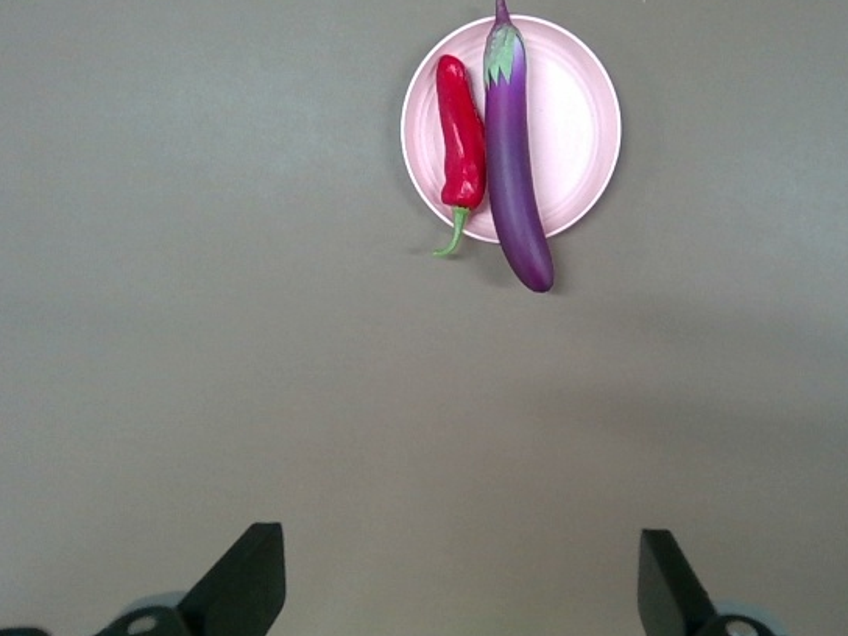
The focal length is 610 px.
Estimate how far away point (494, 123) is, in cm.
51.5
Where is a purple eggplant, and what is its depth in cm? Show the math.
Location: (507, 142)
Opposite edges: (494, 25), (528, 287)
Size in pixels = sqrt((528 - 494)^2 + (287 - 25)^2) = 264 px
Actual size: about 22.6 cm
Depth = focal length * actual size / size in pixels = 610 * 22.6 / 264 = 52.2 cm
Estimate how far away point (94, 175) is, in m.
0.57
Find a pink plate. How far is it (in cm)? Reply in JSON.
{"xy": [574, 109], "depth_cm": 56.0}
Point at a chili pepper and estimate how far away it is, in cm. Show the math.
Location: (462, 192)
Opposite edges: (459, 241), (462, 63)
Size in pixels = sqrt((462 - 459)^2 + (241 - 63)^2) = 178 px
Actual size: about 15.7 cm
Depth = focal length * actual size / size in pixels = 610 * 15.7 / 178 = 53.8 cm
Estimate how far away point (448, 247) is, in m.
0.58
